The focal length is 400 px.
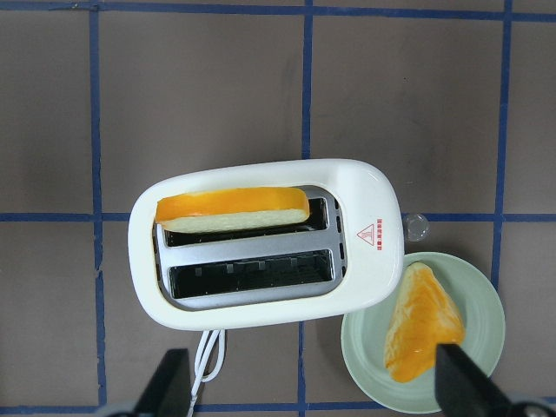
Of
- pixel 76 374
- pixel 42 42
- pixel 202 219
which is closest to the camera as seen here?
pixel 202 219

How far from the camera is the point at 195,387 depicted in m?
0.49

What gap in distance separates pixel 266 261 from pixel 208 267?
51 mm

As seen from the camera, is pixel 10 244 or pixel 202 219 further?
pixel 10 244

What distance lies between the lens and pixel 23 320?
1.578 feet

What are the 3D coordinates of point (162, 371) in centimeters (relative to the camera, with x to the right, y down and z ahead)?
(-3.7, 5.2, 12.5)

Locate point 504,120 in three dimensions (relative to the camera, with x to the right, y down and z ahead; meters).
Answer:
(0.268, -0.104, 0.486)

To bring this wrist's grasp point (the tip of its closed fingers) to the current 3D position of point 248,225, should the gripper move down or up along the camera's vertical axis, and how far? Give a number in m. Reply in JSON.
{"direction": "up", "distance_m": 0.045}

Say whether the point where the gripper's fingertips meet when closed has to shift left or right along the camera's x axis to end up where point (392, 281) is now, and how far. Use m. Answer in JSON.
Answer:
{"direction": "right", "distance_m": 0.077}

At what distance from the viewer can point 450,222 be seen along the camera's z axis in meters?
0.49

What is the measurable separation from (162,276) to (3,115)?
0.31 meters

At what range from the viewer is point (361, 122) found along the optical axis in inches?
18.82

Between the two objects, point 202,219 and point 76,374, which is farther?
point 76,374

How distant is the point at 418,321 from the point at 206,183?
0.960 ft

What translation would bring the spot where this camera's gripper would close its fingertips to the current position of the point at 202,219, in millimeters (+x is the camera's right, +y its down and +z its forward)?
(-62, -51, 95)

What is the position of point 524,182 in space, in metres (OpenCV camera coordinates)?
(0.297, -0.029, 0.493)

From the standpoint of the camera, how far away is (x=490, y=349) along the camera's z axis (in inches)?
19.22

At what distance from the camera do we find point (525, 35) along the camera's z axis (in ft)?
1.57

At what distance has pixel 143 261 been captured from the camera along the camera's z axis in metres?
0.32

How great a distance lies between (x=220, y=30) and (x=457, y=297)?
43.0 centimetres

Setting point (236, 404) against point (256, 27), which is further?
point (236, 404)

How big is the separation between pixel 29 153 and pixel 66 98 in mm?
77

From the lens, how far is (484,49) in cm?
47.7

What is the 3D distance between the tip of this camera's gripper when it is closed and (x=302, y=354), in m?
0.36

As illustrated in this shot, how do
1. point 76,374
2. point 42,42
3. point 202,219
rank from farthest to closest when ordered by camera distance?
point 76,374, point 42,42, point 202,219

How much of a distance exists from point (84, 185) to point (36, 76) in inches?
5.30

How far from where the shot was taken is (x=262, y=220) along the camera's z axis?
11.23 inches
